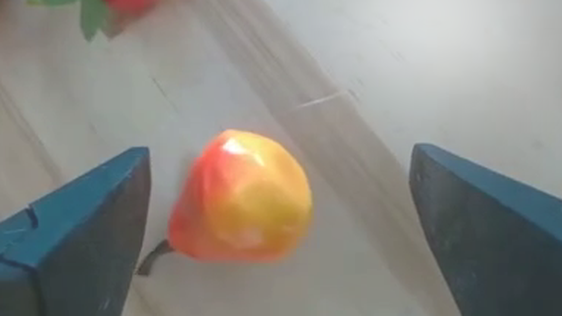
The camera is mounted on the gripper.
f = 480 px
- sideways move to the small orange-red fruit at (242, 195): 11 mm to the left
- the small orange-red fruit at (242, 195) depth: 103 mm
